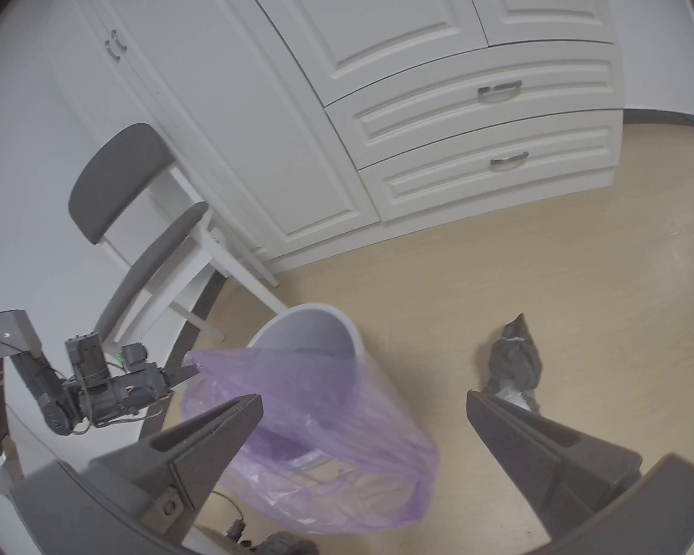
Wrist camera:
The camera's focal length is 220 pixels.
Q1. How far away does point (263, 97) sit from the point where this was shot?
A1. Approximately 17.3 inches

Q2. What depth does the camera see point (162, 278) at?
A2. Approximately 14.2 inches

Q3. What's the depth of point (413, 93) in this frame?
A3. Approximately 15.6 inches

